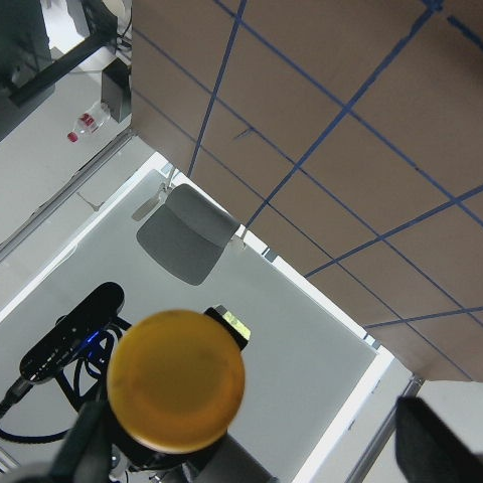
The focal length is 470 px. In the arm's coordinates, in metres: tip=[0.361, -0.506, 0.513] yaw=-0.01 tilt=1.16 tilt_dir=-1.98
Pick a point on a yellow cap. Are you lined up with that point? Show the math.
Yellow cap: at (176, 378)
Where the gripper would land, going straight down: right of the picture
Error right in the picture ≈ -0.023 m
Error up in the picture ≈ 0.020 m
Picture right, in the arm's axes = (cos(yaw), sin(yaw)) = (cos(-0.01), sin(-0.01)) = (1.000, -0.010)
Picture up, in the arm's axes = (-sin(yaw), cos(yaw)) = (0.010, 1.000)
Move = error right * picture right + error up * picture up = -0.023 * (1.000, -0.010) + 0.020 * (0.010, 1.000) = (-0.023, 0.020) m
New position = tip + move = (0.361, -0.506) + (-0.023, 0.020) = (0.338, -0.486) m
Length of the move = sqrt((-0.023)^2 + 0.020^2) = 0.030 m
Lined up (within 0.02 m)? 0.030 >= 0.02, so no
